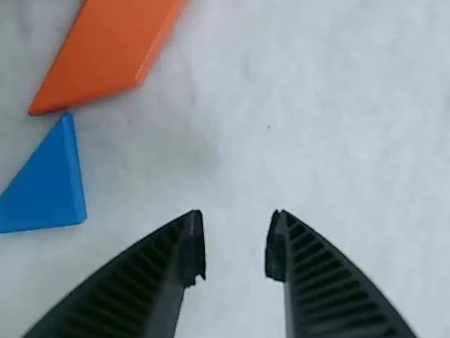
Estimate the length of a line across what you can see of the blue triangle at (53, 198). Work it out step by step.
Actual span ≈ 2.6 cm
Endpoints: (18, 172), (84, 222)
Apparent span = √((84 − 18)² + (222 − 172)²) = 83 px
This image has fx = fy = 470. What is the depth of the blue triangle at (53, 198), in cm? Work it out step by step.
Distance from the camera = focal length × actual span / apparent span = 470 × 2.6 / 83 = 14.7 cm
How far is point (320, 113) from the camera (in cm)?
15.7
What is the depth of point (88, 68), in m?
0.143
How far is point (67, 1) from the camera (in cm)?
14.8
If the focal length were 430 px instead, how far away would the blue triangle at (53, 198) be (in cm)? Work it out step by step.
Distance from the camera = focal length × actual span / apparent span = 430 × 2.6 / 83 = 13.5 cm
